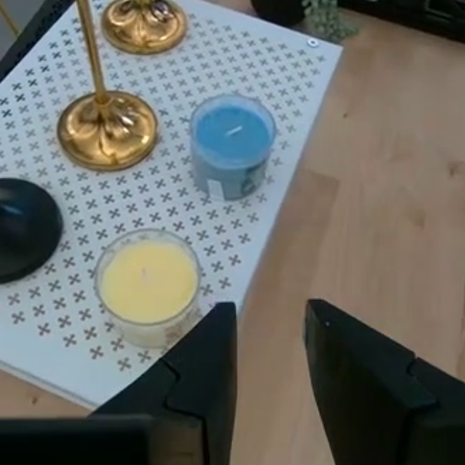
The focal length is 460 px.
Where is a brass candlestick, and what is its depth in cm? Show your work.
Location: (143, 20)
Edge pixels: (115, 1), (173, 46)
Apparent size = √((173 − 115)² + (46 − 1)²) = 73 px
Real size ≈ 5.8 cm
Distance = focal length × real size ÷ apparent size = 460 × 5.8 ÷ 73 = 36.5 cm
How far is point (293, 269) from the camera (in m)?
0.427
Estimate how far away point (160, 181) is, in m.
0.296
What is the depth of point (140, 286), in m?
0.215
